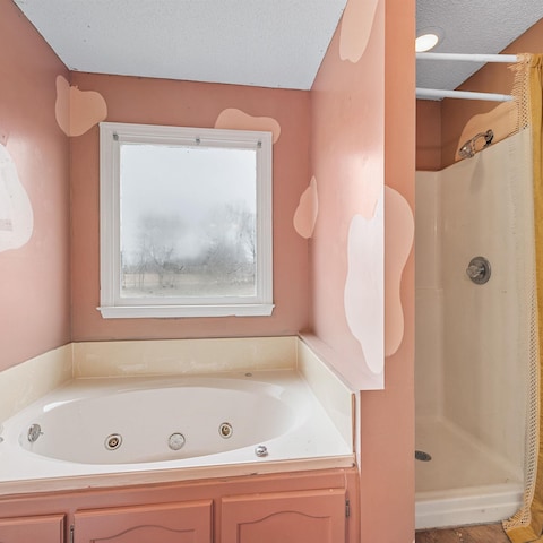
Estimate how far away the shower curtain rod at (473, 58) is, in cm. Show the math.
Endpoints: (416, 56), (518, 59)
Actual size ≈ 40.2 cm
Size in the image = √((518 − 416)² + (59 − 56)²) = 102 px
Focal length ≈ 320 px
Distance from the camera = focal length × actual size ÷ size in the image = 320 × 40.2 ÷ 102 = 126.1 cm
